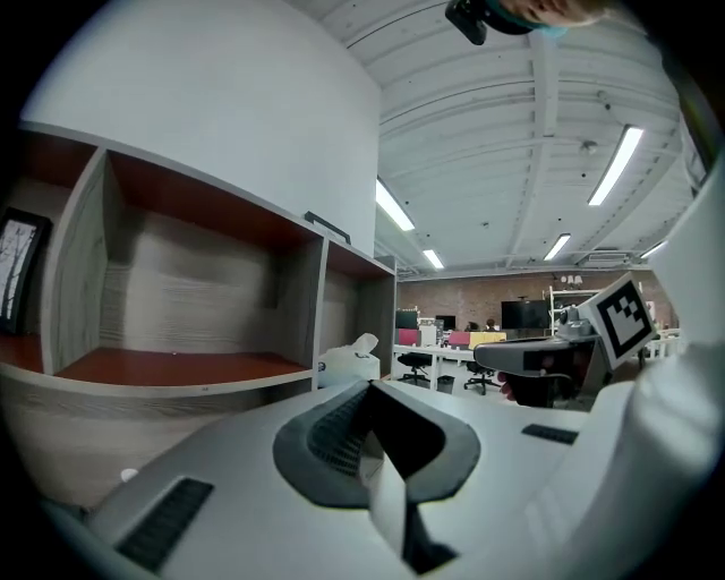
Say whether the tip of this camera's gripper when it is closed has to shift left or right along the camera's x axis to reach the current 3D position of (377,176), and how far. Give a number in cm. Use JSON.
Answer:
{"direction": "right", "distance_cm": 12.1}

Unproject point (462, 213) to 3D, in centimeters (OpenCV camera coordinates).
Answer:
(161.2, -130.3, 243.9)

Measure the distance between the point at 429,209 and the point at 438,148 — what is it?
110.4cm

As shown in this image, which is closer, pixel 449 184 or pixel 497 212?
pixel 449 184

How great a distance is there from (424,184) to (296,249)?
91.64 inches

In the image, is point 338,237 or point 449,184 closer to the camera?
point 338,237

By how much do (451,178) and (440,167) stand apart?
0.805ft

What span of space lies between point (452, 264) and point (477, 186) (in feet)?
9.18

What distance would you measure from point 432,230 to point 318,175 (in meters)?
3.17

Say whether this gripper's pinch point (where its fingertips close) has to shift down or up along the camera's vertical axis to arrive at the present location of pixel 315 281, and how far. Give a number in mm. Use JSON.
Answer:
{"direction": "up", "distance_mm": 70}

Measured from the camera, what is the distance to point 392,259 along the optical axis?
0.47 meters

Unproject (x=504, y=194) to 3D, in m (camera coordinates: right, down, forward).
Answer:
(1.964, -1.383, 1.801)

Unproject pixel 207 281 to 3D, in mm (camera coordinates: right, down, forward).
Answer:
(-251, -18, 217)

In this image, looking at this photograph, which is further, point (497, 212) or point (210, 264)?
point (497, 212)

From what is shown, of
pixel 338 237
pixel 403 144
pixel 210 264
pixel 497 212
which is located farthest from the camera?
pixel 497 212

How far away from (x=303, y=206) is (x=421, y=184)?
2.19 m

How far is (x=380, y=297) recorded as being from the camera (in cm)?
47.7

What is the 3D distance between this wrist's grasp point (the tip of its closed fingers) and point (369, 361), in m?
0.22

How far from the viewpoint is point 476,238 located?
3.12 metres

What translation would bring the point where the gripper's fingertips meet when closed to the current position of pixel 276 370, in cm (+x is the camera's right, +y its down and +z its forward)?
(-12.5, 5.2, 9.3)

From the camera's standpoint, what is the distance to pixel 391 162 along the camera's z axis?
168.0cm

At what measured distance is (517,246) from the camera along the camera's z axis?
2.79 m

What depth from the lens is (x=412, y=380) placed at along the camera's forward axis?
110.79 inches

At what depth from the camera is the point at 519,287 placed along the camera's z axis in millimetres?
3749

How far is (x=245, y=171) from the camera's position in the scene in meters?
0.26

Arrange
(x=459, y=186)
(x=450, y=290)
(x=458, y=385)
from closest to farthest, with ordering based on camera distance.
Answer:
(x=459, y=186)
(x=458, y=385)
(x=450, y=290)

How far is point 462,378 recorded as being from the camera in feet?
9.29
